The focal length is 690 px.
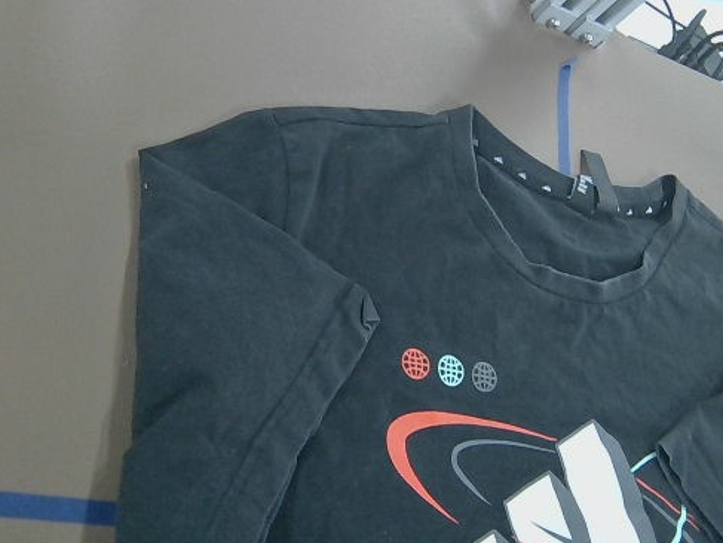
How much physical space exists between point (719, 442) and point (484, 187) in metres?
0.230

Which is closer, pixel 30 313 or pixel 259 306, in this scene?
pixel 30 313

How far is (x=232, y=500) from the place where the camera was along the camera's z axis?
320mm

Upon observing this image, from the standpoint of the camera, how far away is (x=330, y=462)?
35.5 cm

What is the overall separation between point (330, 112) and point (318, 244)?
8.6 cm

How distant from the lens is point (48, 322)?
0.325 metres

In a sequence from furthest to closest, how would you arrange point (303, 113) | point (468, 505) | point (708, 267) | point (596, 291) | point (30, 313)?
point (708, 267) → point (596, 291) → point (303, 113) → point (468, 505) → point (30, 313)

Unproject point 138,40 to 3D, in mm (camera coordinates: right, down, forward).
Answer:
(-124, -129, 389)

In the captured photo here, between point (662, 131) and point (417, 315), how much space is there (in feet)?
0.969

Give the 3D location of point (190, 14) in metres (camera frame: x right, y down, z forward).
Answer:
(-0.100, -0.152, 0.407)

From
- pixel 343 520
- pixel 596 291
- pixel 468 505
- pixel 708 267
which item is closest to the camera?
pixel 343 520

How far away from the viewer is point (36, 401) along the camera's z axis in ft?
1.028

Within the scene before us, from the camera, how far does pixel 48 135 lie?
352 millimetres

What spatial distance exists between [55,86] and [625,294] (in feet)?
1.226

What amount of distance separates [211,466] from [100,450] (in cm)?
5.0

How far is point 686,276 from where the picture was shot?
501 mm

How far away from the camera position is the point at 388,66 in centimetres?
45.6

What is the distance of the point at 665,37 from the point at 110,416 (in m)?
0.706

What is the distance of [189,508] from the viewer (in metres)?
0.311

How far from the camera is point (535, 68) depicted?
51.0cm

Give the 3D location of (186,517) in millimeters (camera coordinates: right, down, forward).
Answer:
(-76, 107, 310)

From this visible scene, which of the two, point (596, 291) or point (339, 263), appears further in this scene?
point (596, 291)
